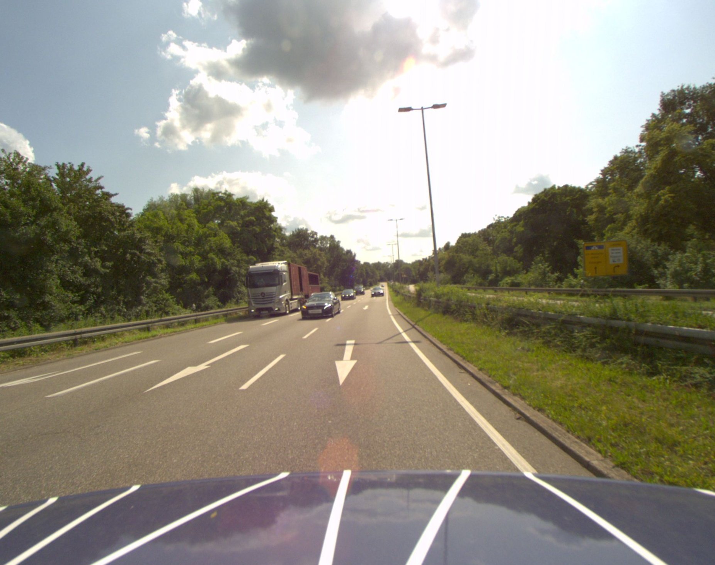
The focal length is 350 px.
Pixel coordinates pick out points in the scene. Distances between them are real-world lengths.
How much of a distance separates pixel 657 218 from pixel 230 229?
3749 cm

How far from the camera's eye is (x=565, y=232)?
2289 inches

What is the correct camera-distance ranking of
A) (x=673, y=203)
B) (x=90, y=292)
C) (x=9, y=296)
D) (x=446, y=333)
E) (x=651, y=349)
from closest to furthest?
(x=651, y=349), (x=446, y=333), (x=9, y=296), (x=90, y=292), (x=673, y=203)

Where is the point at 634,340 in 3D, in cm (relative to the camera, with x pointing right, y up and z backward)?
(392, -84, -509)

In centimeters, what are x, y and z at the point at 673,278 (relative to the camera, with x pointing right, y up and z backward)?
(1794, 15, -2060)

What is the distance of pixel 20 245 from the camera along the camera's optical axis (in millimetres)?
12235

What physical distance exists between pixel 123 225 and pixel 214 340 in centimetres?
1087

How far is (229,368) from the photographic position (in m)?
7.89

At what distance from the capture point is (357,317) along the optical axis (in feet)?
64.3

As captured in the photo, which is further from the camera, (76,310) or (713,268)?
(713,268)

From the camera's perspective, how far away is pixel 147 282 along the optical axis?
21096 millimetres

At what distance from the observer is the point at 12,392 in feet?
22.5

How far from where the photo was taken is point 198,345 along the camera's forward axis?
12.1 meters

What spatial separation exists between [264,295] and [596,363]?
822 inches

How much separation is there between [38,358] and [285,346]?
771 centimetres

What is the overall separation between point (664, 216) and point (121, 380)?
35.1 meters

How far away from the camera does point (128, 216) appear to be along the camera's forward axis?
19.5 metres

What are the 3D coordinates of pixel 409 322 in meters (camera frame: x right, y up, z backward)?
(2.21, -1.74, -15.20)

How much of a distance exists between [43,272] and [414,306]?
18766 mm

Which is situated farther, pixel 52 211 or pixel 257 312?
pixel 257 312

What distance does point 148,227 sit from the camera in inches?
1069

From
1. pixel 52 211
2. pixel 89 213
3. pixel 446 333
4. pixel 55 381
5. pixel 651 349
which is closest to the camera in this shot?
pixel 651 349

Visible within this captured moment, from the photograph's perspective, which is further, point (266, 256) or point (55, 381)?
point (266, 256)
